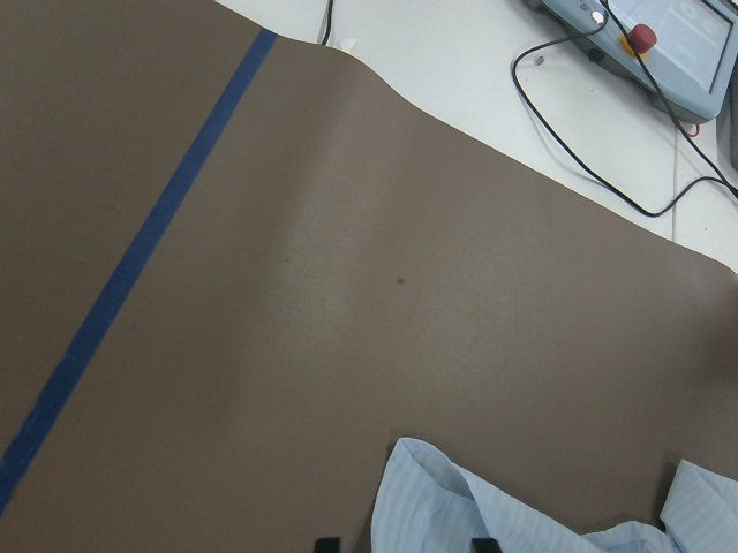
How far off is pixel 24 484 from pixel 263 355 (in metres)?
0.101

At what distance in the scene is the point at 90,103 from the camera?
10.19 inches

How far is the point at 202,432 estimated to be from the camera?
223 millimetres

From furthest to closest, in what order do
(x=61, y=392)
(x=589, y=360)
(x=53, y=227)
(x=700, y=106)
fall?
(x=700, y=106)
(x=589, y=360)
(x=53, y=227)
(x=61, y=392)

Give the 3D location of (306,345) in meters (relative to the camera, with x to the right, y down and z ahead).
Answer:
(-0.030, 0.031, 0.253)

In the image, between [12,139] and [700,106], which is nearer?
[12,139]

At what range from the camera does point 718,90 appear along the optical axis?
1.991 ft

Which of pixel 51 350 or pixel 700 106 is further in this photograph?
pixel 700 106

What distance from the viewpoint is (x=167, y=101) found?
0.274 meters

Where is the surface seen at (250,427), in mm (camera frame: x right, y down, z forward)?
(-51, 64, 231)

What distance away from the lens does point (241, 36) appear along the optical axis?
305mm

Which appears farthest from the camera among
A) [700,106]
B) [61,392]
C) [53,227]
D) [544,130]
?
[700,106]

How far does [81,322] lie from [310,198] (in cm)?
12.3

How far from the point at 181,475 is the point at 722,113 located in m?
0.720

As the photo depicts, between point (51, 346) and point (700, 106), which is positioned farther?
point (700, 106)

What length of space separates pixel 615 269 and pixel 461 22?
1.077ft

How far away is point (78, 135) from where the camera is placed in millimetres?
251

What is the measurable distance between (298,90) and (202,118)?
0.059m

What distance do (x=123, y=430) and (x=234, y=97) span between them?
6.97 inches

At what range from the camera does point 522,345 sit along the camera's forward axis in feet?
0.972

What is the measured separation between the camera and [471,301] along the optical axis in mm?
295

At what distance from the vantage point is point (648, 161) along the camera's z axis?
1.860ft

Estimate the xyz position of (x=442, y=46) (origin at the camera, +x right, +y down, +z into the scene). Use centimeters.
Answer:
(7.0, -22.6, 51.9)
